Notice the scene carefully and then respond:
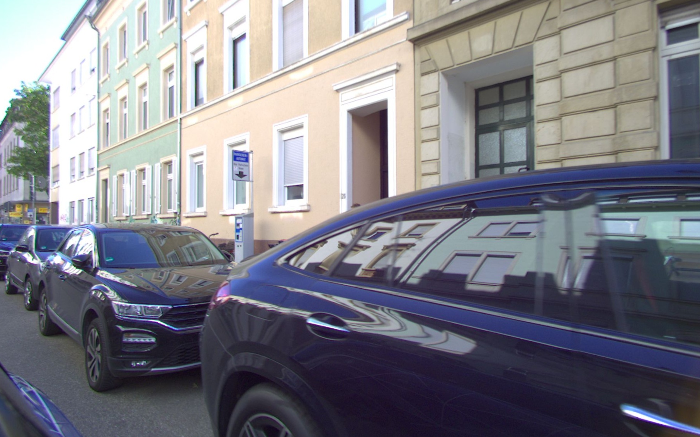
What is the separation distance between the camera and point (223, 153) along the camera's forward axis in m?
11.3

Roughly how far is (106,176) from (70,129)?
27.5ft

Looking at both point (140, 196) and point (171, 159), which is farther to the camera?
point (140, 196)

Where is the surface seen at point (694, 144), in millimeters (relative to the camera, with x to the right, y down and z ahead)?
(963, -201, 1077)

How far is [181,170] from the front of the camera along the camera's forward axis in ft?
43.1

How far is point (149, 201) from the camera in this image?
1499 centimetres

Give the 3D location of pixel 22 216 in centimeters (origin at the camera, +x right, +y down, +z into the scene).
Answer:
(-3048, -11, 3580)

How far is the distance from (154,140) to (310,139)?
9.06 meters

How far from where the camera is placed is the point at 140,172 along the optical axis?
1621cm

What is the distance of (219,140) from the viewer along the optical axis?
11522mm

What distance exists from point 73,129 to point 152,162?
1298 cm

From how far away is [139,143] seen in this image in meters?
15.9

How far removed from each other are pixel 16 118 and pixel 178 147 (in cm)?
2526

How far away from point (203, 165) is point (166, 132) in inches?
129

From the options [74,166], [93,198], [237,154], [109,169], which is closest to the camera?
[237,154]

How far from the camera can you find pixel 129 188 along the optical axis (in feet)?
54.5

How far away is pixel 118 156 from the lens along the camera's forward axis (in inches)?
698

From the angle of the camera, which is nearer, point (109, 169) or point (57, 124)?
point (109, 169)

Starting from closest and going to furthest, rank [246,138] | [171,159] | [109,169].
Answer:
[246,138] < [171,159] < [109,169]

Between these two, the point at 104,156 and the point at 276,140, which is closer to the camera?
the point at 276,140

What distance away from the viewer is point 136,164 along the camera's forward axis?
1611 cm

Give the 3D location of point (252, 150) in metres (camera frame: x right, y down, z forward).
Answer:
(-2.61, -1.76, 10.21)

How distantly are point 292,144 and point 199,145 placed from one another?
4.47 m
